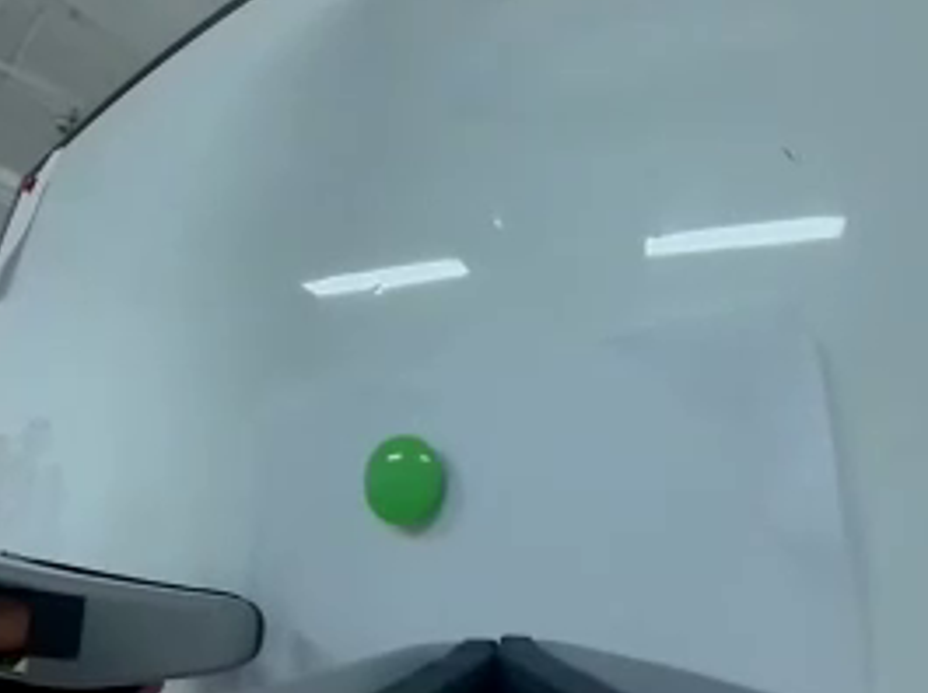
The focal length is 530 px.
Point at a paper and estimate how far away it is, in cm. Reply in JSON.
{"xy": [674, 502], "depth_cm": 13.9}
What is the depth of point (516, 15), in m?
0.221
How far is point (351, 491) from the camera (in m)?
0.186
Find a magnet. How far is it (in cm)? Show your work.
Location: (404, 477)
Opposite edges: (392, 527), (421, 437)
Size in pixels = sqrt((421 - 392)**2 + (527 - 437)**2) = 95 px
Actual size ~ 3.1 cm
Distance from the camera = focal length * actual size / size in pixels = 530 * 3.1 / 95 = 17.3 cm
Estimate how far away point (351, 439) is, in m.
0.192
